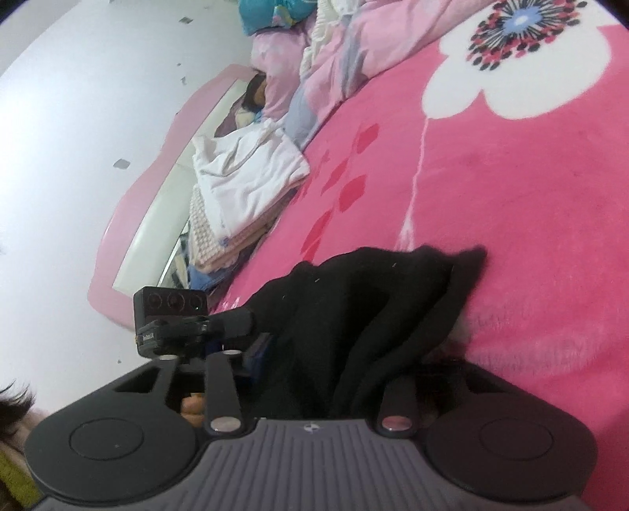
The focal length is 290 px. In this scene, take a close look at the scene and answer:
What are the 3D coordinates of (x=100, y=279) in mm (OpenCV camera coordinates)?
(-930, 37, 1047)

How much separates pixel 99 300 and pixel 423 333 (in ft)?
4.457

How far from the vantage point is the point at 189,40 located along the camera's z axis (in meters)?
1.337

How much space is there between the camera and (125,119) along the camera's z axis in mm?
1178

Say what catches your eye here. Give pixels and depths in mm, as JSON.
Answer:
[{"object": "pink headboard", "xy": [130, 204], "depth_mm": 1137}]

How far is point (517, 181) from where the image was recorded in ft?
0.341

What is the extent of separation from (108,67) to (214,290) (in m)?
1.658

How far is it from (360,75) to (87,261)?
4.301 feet

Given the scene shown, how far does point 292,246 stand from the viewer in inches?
15.40

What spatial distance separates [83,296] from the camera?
3.352 feet

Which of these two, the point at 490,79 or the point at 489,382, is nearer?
the point at 489,382

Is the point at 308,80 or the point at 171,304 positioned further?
the point at 308,80

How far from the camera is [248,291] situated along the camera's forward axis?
0.495 meters

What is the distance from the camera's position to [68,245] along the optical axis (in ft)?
3.333

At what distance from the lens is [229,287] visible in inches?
27.93

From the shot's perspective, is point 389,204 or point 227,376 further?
point 389,204

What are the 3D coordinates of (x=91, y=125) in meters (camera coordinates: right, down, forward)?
(-1.186, -0.779, 1.093)

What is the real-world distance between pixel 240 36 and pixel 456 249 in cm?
212.3
